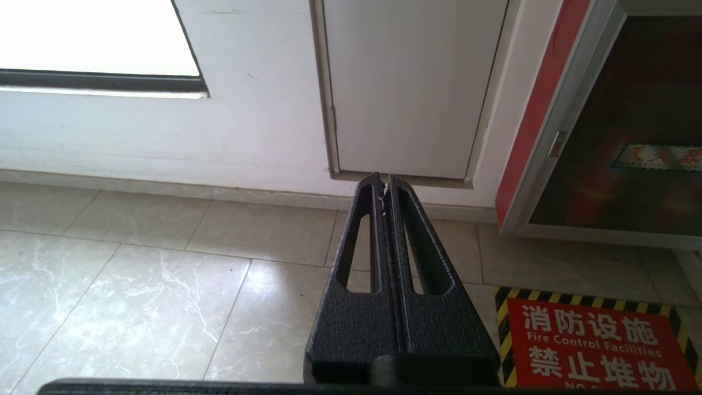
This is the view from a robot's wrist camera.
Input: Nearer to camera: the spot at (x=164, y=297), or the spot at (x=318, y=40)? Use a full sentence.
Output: Of the spot at (x=164, y=297) and the spot at (x=318, y=40), the lower depth value goes to the spot at (x=318, y=40).
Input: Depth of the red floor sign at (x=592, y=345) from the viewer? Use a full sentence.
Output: The camera's distance to the red floor sign at (x=592, y=345) comes out to 1.110 metres.
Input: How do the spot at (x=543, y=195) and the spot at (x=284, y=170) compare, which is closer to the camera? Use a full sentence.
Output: Comparing the spot at (x=543, y=195) with the spot at (x=284, y=170), the nearer to the camera is the spot at (x=543, y=195).
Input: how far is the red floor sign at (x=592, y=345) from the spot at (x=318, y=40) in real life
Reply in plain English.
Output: Straight-line distance, the spot at (x=318, y=40) to the red floor sign at (x=592, y=345): 1.270 metres.
